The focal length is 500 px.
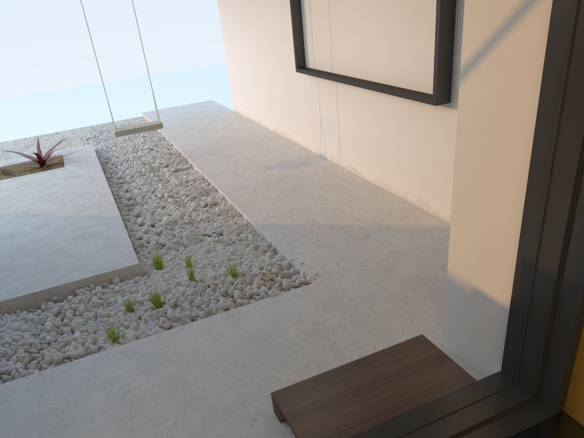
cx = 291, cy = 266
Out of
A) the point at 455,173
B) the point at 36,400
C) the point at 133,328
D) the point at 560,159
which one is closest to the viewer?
the point at 560,159

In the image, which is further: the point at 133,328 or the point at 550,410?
the point at 133,328

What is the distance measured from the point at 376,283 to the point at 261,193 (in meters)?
1.67

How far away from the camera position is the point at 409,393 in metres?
1.86

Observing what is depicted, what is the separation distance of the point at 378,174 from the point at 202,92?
971 centimetres

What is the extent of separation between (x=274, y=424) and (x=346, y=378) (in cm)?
33

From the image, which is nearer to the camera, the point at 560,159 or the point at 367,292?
the point at 560,159

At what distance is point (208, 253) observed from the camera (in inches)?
130

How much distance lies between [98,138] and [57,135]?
0.98 metres

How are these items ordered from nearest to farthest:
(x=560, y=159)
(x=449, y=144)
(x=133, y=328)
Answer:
1. (x=560, y=159)
2. (x=133, y=328)
3. (x=449, y=144)

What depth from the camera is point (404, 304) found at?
8.28 ft

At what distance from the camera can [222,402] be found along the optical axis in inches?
80.7

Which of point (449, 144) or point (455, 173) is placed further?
point (449, 144)

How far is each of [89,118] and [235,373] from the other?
33.8 feet

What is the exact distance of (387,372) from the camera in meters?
1.96

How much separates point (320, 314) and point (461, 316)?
72 cm

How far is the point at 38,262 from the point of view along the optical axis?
322 cm

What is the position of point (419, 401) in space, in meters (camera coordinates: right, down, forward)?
(0.46, 0.49, 1.82)

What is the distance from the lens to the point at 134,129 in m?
4.83

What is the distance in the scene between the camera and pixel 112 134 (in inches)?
253

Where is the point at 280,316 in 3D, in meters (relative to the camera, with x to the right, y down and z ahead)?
(-0.06, 0.25, 2.54)

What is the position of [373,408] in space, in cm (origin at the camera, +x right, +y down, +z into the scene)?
(29, 51, 181)

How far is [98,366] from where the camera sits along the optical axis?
2.33m
